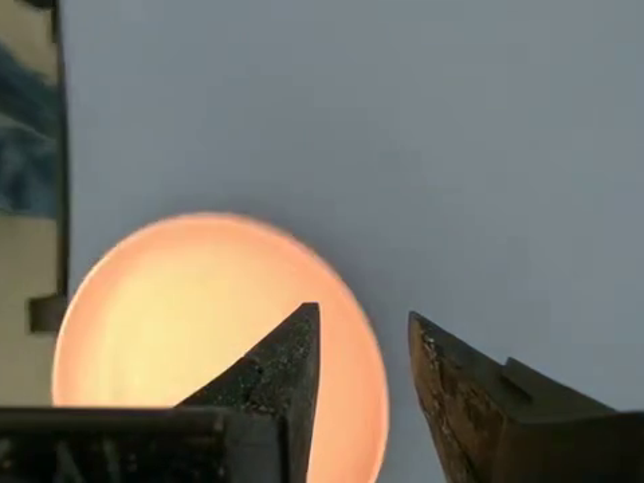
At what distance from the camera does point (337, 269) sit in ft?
0.783

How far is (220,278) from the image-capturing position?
24.8 cm

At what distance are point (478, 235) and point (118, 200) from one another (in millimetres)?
210

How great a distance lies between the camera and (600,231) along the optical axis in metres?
0.213

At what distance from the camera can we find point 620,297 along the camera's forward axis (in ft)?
0.692

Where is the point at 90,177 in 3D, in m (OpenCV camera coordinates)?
(-0.145, -0.040, 0.269)

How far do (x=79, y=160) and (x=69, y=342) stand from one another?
11.2cm

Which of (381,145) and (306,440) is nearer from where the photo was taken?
(306,440)

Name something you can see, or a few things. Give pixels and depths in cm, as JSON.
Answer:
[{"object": "lone salmon plate", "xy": [200, 329], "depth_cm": 25.4}]

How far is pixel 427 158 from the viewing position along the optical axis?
22.9 cm

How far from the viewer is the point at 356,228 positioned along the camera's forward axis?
236mm

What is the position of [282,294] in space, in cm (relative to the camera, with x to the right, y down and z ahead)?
(-2.2, 2.9, 23.6)

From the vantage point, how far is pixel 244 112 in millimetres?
248

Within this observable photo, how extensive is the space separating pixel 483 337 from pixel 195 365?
0.534 ft

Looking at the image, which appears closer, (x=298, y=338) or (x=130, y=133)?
(x=298, y=338)

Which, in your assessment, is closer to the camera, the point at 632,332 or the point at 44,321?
the point at 632,332

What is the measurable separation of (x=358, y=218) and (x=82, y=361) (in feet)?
0.611

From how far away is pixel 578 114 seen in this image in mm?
214
